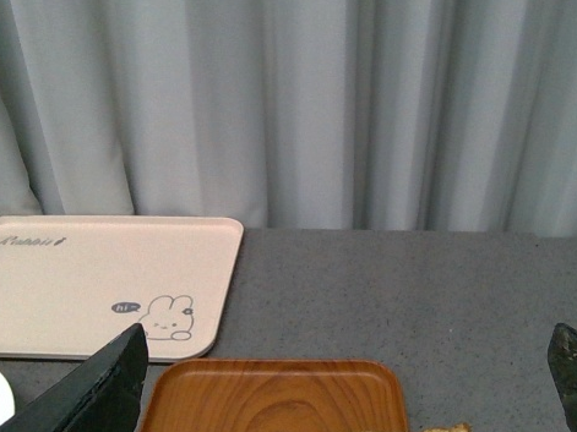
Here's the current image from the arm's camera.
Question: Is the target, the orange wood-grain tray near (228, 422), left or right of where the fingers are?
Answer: Left

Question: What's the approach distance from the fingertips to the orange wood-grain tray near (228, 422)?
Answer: Around 19.4 centimeters

